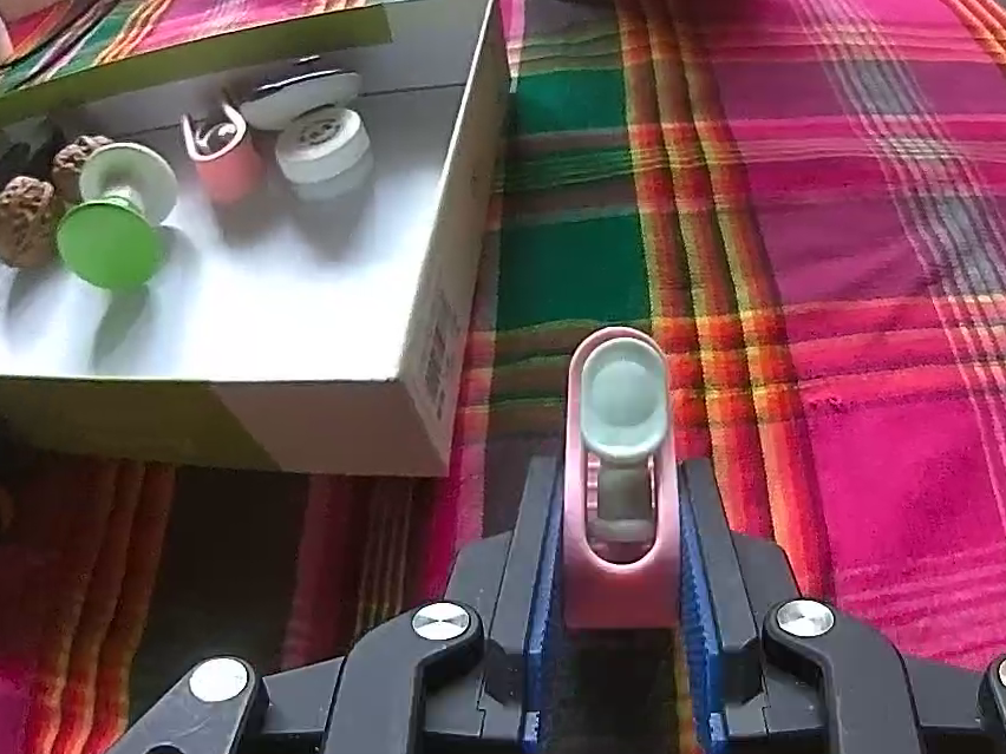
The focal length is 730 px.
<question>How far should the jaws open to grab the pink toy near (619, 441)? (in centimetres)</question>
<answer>That'd be about 1.7 cm.</answer>
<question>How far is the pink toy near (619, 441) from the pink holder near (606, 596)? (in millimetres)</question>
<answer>Looks like 24 mm.</answer>
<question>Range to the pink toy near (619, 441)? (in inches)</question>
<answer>Somewhere near 4.4 in.</answer>
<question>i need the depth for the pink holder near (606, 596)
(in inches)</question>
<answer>Around 4.1 in.</answer>
